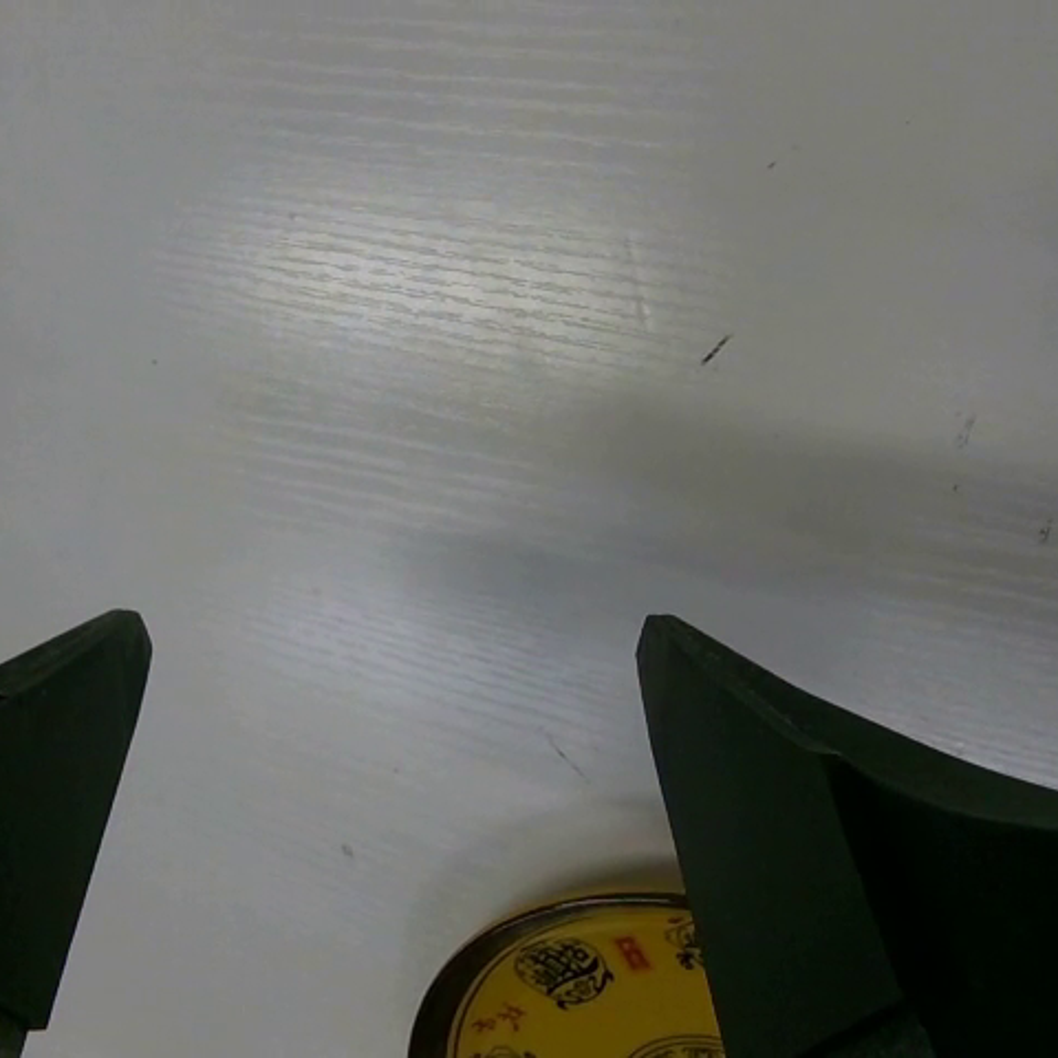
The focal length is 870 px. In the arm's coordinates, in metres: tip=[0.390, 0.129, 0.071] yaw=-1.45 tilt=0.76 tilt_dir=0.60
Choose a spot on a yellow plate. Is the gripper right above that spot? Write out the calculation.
Yellow plate: pixel (596, 975)
Where the gripper would land: (496, 559)
Gap right in the picture ≈ 0.028 m
Gap up in the picture ≈ -0.102 m
Picture right, in the arm's axes = (cos(yaw), sin(yaw)) = (cos(-1.45), sin(-1.45)) = (0.121, -0.993)
Picture up, in the arm's axes = (-sin(yaw), cos(yaw)) = (0.993, 0.121)
Move = gap right · picture right + gap up · picture up = 0.028 · (0.121, -0.993) + (-0.102) · (0.993, 0.121) = (-0.098, -0.040) m
New position = tip + move = (0.390, 0.129) + (-0.098, -0.040) = (0.292, 0.089) m
Distance to move = √((-0.098)² + (-0.040)²) = 0.106 m
Lined up (within 0.02 m)? 0.106 ≥ 0.02, so no
